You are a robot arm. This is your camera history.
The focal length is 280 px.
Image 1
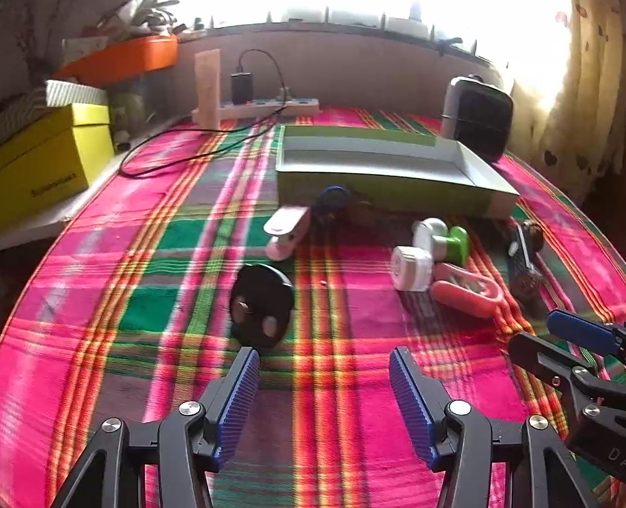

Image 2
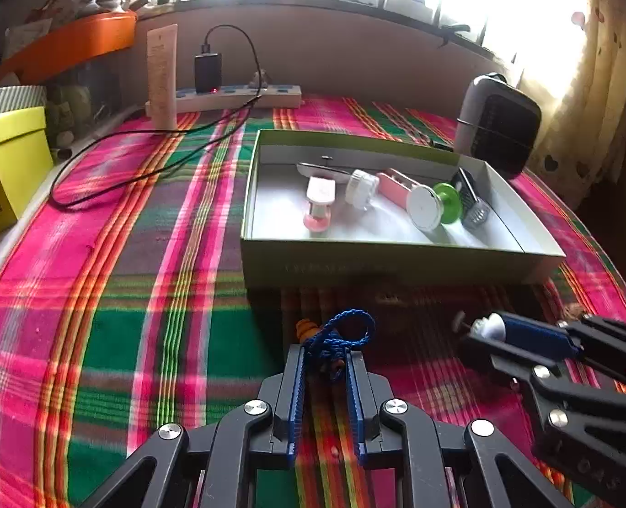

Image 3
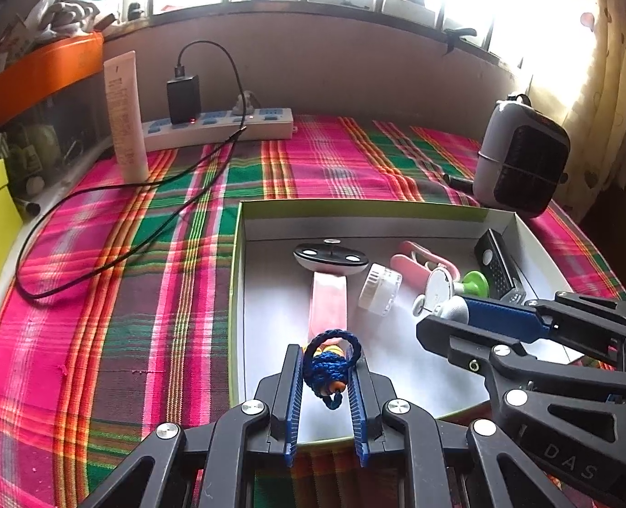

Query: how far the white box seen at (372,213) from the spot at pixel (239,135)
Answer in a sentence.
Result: A string stretched from the white box seen at (372,213) to the spot at pixel (239,135) would measure 9.2 in.
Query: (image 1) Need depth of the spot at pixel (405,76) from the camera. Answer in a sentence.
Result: The spot at pixel (405,76) is at a depth of 23.4 in.
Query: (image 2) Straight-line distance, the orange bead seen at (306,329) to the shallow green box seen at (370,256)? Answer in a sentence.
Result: distance from the orange bead seen at (306,329) to the shallow green box seen at (370,256) is roughly 1.8 in
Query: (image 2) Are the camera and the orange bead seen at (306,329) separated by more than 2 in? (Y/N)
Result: Y
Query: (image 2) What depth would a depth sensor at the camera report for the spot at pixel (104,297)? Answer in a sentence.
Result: The spot at pixel (104,297) appears at a camera distance of 5.3 in.
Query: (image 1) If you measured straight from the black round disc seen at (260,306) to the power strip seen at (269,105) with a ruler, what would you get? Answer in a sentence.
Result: The real-world distance between the black round disc seen at (260,306) and the power strip seen at (269,105) is approximately 18.6 in.
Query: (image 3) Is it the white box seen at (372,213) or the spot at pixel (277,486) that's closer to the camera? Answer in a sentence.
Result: For the white box seen at (372,213) versus the spot at pixel (277,486), closer to the camera is the spot at pixel (277,486).
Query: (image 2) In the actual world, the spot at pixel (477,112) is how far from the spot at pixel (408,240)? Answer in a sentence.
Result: Going straight from the spot at pixel (477,112) to the spot at pixel (408,240) covers 8.9 in.
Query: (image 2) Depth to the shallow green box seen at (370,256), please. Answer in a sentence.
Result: Relative to the camera, the shallow green box seen at (370,256) sits at a depth of 5.3 in.
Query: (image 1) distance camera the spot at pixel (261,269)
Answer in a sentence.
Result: The estimated depth of the spot at pixel (261,269) from the camera is 5.5 in.
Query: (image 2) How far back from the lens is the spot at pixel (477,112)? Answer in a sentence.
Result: The z-distance from the camera to the spot at pixel (477,112) is 10.6 in.
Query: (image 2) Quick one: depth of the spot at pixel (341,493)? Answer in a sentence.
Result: From the lens, the spot at pixel (341,493) is about 3.2 in away.
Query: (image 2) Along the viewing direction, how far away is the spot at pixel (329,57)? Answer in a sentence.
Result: The depth of the spot at pixel (329,57) is 18.9 in.
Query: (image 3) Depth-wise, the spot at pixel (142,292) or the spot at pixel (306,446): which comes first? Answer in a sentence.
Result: Looking at the spot at pixel (142,292) and the spot at pixel (306,446), the camera sits closer to the spot at pixel (306,446).
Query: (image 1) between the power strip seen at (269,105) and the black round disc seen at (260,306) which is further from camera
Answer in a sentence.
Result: Of the power strip seen at (269,105) and the black round disc seen at (260,306), the more remote from the camera is the power strip.
